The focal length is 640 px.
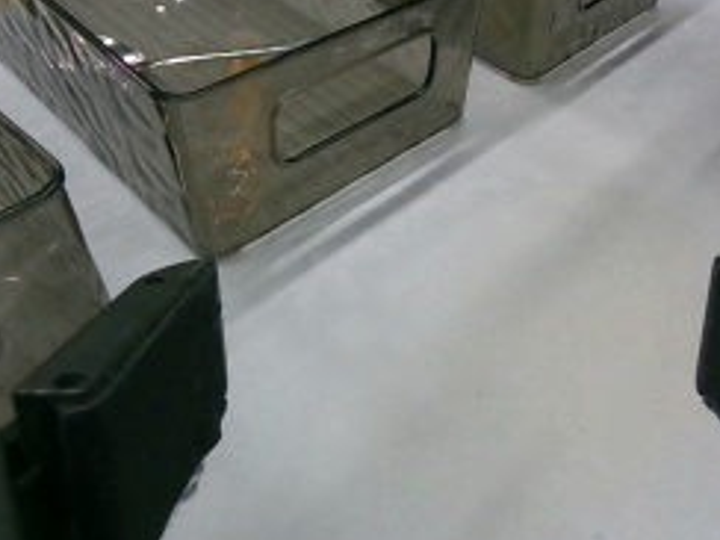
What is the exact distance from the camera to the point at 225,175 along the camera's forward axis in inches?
8.88

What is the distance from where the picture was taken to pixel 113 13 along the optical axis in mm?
373

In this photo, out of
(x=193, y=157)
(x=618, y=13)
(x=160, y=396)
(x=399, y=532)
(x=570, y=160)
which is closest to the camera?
(x=160, y=396)

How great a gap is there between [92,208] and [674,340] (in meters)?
0.236

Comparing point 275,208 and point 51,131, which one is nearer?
point 275,208

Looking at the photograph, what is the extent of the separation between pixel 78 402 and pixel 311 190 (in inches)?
8.01

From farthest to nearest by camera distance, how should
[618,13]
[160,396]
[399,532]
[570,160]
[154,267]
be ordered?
1. [618,13]
2. [570,160]
3. [154,267]
4. [399,532]
5. [160,396]

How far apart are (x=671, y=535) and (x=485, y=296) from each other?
10.0 centimetres

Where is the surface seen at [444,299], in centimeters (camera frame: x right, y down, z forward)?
(3.2, 1.1, 24.2)

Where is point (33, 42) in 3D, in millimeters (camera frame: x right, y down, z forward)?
(-135, -95, 275)

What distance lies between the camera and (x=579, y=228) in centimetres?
26.7

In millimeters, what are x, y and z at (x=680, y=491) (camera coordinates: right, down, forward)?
(99, 69, 192)

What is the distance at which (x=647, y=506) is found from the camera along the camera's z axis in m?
0.190

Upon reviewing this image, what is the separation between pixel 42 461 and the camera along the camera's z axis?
66 mm

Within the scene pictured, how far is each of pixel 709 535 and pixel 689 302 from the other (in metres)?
0.091

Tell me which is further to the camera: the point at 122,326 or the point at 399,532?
the point at 399,532

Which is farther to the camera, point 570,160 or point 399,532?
point 570,160

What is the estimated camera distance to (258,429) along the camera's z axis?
0.681 ft

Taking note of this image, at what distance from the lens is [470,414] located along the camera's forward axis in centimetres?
21.1

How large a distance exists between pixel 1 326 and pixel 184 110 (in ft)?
0.260

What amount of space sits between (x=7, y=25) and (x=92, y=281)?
165 millimetres

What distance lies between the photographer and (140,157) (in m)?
0.244

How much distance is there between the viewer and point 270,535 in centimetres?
18.6
